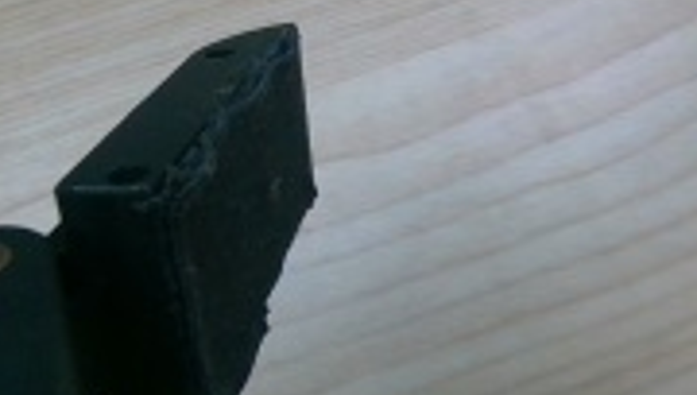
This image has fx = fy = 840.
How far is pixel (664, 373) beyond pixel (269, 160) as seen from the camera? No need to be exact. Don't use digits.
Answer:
Five centimetres.
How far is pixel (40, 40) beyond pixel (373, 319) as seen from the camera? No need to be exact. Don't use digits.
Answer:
Three centimetres.
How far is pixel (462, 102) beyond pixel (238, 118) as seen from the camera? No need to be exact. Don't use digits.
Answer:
Nine centimetres.
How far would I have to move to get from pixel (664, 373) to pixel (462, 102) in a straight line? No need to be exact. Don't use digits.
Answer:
Seven centimetres.
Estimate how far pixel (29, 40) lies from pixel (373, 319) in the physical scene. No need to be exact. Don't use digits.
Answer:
Ten centimetres.
